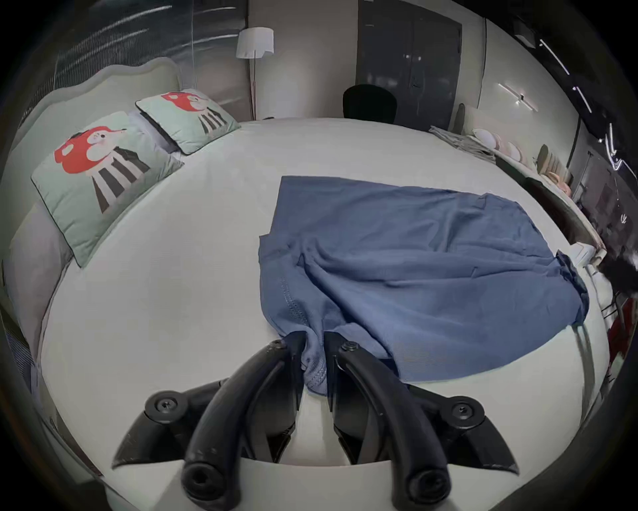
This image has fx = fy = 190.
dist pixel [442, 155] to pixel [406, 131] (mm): 374
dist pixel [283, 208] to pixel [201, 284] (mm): 151
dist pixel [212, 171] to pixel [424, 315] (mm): 491
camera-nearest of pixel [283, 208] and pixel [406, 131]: pixel [283, 208]
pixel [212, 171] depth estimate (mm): 377
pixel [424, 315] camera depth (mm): 150
